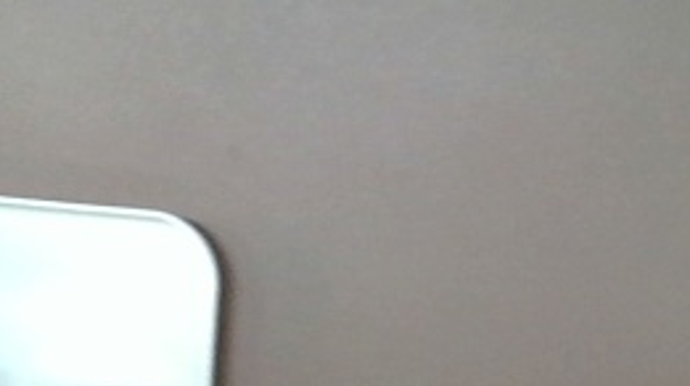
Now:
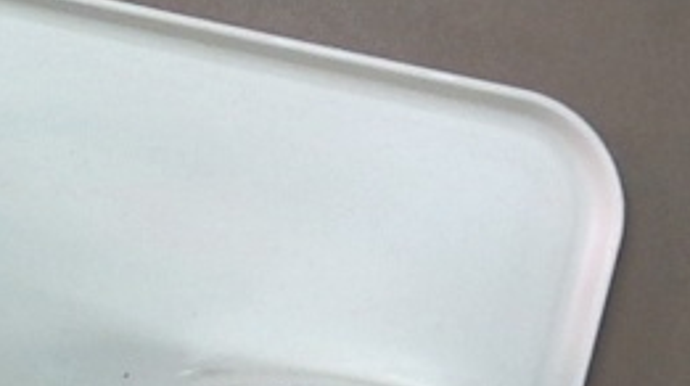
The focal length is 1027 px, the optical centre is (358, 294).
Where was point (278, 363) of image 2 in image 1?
[63, 381]
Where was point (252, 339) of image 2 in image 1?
[48, 370]
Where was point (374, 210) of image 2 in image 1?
[98, 288]
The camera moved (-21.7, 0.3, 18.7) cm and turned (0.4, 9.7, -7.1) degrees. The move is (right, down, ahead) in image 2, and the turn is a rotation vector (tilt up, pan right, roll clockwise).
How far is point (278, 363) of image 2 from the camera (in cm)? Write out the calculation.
Same point in image 1: (63, 381)
Lens distortion: small
Without the rotation = (63, 381) rotated by (-0.4, -9.7, 7.1) degrees = (-146, 343)
Parallax in x = -146 - 278 = -424 px
Pixels from centre = -146 - 358 = -504 px
Depth = (focal length × move right - pixels from centre × move ahead) / parallax = (1027 × (-21.7) - (-504) × 18.7) / (-424) = (-22285.9 - (-9424.8)) / (-424) = -12861.1 / (-424) = 30.3 cm
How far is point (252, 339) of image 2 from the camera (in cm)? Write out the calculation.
Same point in image 1: (48, 370)
Lens distortion: small
Without the rotation = (48, 370) rotated by (-0.4, -9.7, 7.1) degrees = (-162, 330)
Parallax in x = -162 - 252 = -414 px
Pixels from centre = -162 - 358 = -520 px
Depth = (focal length × move right - pixels from centre × move ahead) / parallax = (1027 × (-21.7) - (-520) × 18.7) / (-414) = (-22285.9 - (-9724)) / (-414) = -12561.9 / (-414) = 30.3 cm
